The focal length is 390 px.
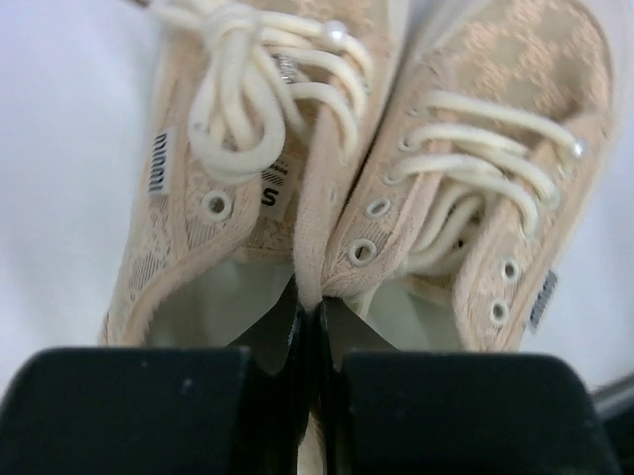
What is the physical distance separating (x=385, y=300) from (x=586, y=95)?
0.121 m

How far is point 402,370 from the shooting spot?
0.109 feet

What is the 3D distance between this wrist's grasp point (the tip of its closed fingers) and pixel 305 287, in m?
0.037

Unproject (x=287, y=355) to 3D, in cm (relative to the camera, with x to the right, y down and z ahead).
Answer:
(-0.6, 2.3, 7.6)

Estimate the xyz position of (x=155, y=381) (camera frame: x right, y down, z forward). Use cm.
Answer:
(-1.4, 1.2, 3.3)

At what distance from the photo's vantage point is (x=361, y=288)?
11.7cm

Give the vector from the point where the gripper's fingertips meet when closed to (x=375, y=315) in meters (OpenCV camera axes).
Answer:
(0.033, 0.020, 0.047)

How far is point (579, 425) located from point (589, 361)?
246mm

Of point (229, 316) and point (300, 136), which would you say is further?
point (229, 316)

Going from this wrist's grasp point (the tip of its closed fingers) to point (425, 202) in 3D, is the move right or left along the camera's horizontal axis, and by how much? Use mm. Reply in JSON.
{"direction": "right", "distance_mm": 38}

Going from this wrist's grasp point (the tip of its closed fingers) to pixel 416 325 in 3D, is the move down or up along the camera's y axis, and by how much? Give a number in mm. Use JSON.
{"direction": "down", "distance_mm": 25}

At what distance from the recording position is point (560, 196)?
139 millimetres

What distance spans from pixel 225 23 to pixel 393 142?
0.069 meters

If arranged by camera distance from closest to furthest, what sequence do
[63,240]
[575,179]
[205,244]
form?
1. [205,244]
2. [575,179]
3. [63,240]

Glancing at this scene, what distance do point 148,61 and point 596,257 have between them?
259mm

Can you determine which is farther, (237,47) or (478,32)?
(478,32)

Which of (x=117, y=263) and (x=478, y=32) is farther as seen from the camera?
(x=117, y=263)

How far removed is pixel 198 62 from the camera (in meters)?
0.139

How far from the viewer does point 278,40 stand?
134mm

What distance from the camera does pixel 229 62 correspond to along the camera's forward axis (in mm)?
126

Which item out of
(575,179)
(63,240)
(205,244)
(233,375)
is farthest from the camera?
(63,240)

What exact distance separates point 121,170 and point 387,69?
0.412ft

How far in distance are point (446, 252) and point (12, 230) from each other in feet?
0.617

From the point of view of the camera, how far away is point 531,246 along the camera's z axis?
135 millimetres

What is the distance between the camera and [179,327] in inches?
7.00

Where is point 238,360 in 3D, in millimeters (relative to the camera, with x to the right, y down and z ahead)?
(-8, 11, 37)

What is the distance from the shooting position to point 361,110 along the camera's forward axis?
0.134 m
